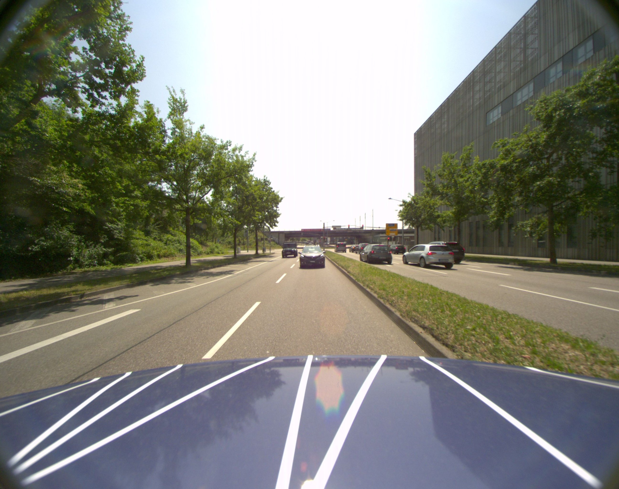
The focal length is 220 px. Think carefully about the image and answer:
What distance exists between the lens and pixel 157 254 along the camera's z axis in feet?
65.7

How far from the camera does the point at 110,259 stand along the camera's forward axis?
15759 millimetres

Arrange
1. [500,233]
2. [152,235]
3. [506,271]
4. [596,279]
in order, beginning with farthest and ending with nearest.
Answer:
[500,233] → [152,235] → [506,271] → [596,279]

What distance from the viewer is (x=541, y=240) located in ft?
75.1

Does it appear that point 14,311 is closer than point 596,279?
Yes

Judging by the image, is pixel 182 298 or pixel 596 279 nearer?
pixel 182 298

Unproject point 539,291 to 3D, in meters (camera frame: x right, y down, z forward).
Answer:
(7.72, 1.49, 7.32)

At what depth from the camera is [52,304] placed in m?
6.47

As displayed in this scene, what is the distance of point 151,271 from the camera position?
47.3 ft

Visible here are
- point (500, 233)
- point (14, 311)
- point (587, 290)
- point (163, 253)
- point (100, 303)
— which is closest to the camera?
point (14, 311)

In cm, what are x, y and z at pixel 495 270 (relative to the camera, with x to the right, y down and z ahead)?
(1153, 147, 1360)

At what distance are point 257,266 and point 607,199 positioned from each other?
22.8m

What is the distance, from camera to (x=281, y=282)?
10021mm

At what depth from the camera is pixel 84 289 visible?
28.7ft

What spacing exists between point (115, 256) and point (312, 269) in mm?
14952

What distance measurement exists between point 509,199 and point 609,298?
14980mm

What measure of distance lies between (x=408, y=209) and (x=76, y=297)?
3578cm

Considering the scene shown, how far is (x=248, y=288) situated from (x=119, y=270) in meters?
12.5

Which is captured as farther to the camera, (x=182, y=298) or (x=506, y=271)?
(x=506, y=271)

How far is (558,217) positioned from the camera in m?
17.0

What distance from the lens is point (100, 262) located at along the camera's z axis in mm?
15195

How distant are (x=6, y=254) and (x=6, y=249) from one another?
8.9 inches

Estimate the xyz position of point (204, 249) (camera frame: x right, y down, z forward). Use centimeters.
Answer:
(-1639, 43, 3357)
